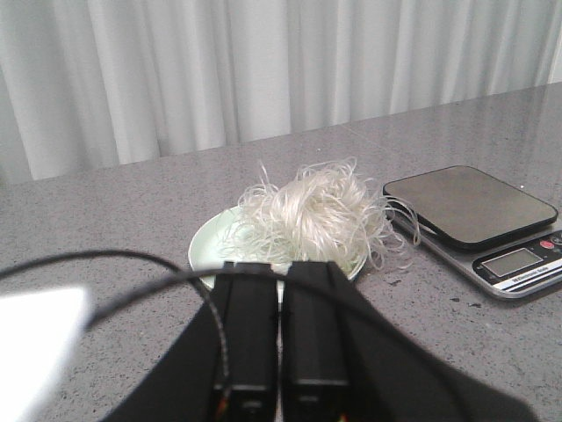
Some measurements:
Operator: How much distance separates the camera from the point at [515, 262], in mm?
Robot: 398
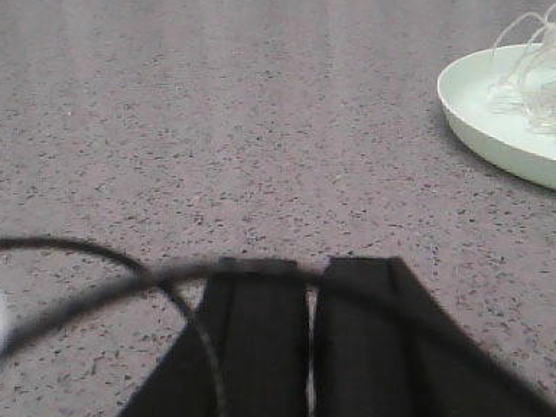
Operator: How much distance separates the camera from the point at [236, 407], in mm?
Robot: 81
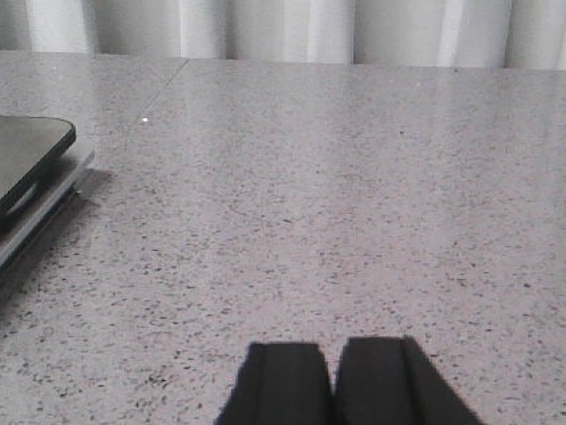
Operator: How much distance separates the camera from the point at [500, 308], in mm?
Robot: 281
